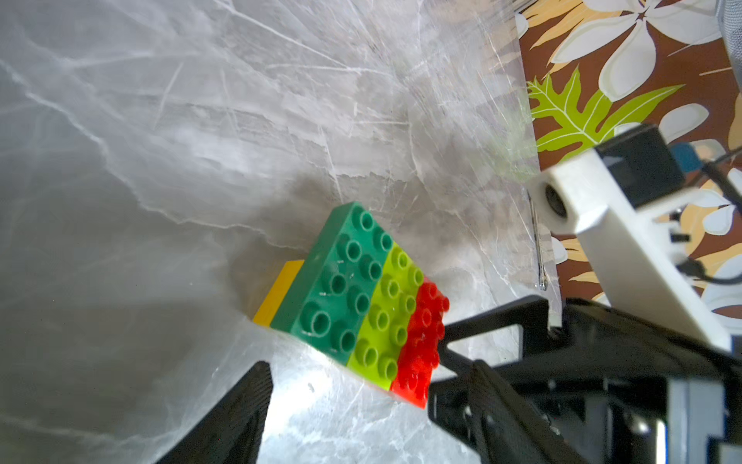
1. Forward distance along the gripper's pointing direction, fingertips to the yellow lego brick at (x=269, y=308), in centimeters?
Around 3.0 centimeters
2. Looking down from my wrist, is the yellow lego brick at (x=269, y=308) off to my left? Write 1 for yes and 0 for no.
1
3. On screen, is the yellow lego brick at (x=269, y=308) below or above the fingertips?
Above
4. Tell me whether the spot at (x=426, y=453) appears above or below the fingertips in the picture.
Below
